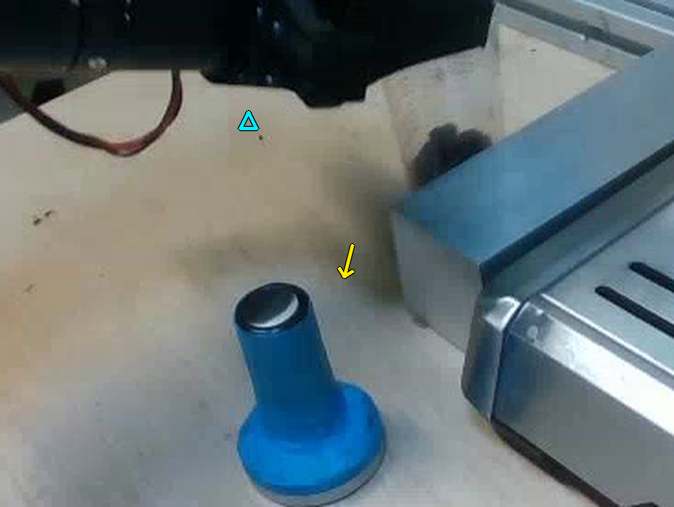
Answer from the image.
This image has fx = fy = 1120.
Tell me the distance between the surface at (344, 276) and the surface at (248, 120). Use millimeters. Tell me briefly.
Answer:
It's about 144 mm.
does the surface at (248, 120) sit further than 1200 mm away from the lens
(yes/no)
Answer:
no
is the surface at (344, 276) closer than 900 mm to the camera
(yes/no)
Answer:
yes
